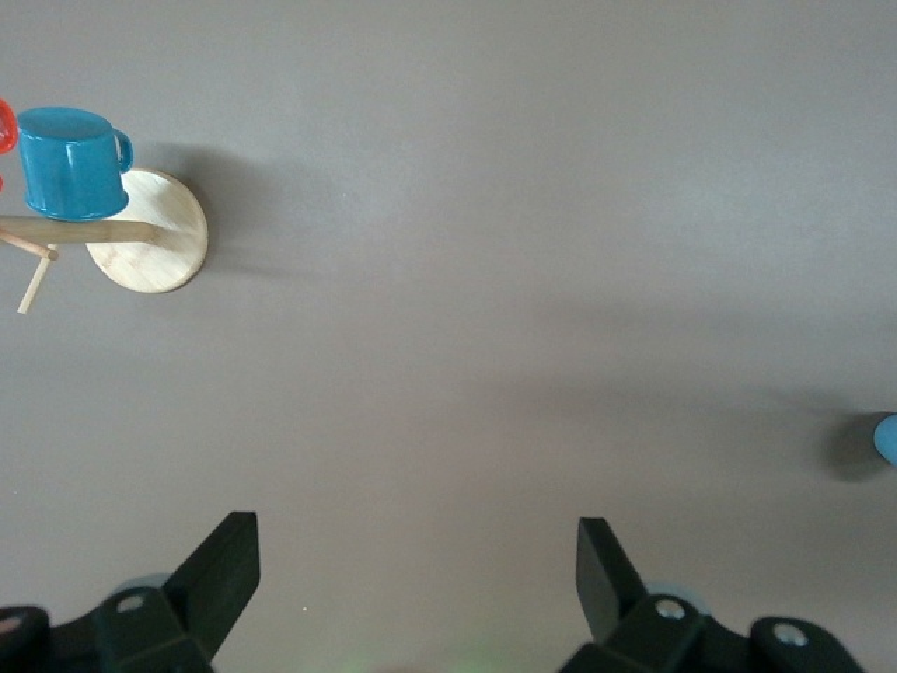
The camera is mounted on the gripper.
| the blue cup at (x=76, y=157) forward distance from tips along the gripper's axis | 28 centimetres. |
| lateral correction for the blue cup at (x=76, y=157) | 29 centimetres left. |
| Wrist image vertical direction from the gripper's centerline for the blue cup at (x=76, y=157) | Up. |
